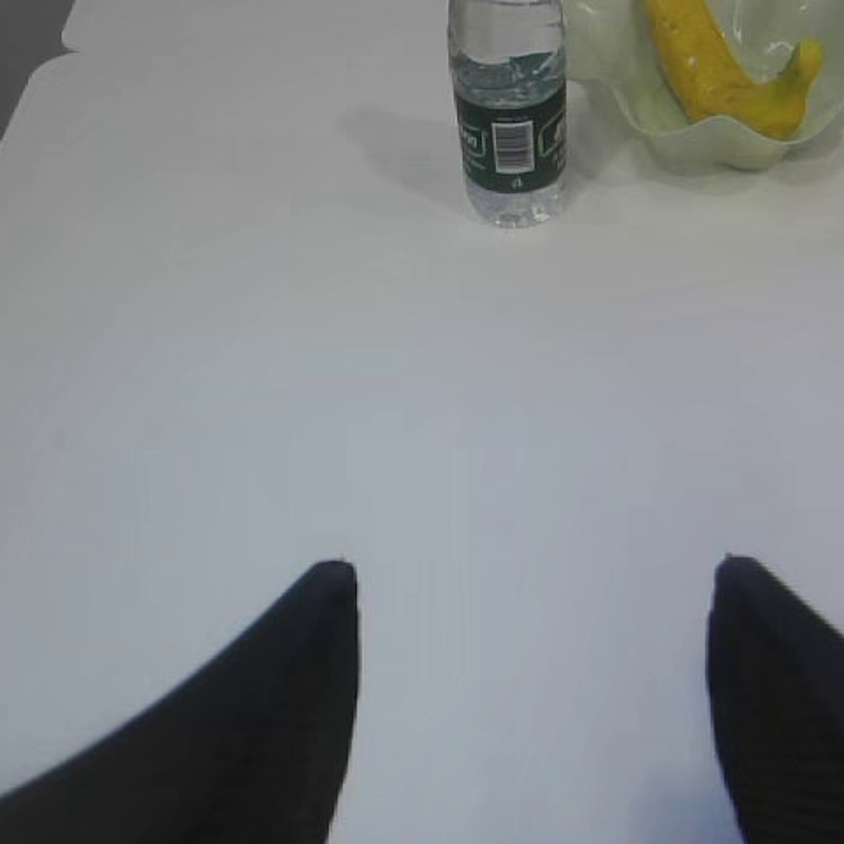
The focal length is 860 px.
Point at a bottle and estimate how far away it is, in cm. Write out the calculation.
Pixel: (505, 43)
Edge pixels: (458, 113), (565, 113)
Size in the image = 565 − 458 = 107 px
Actual size ≈ 5.5 cm
Distance from the camera = focal length × actual size / size in the image = 860 × 5.5 / 107 = 44.2 cm
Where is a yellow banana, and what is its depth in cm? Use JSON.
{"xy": [709, 80], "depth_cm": 51.2}
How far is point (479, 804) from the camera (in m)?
0.302
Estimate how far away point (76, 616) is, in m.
0.356
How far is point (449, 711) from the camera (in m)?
0.322
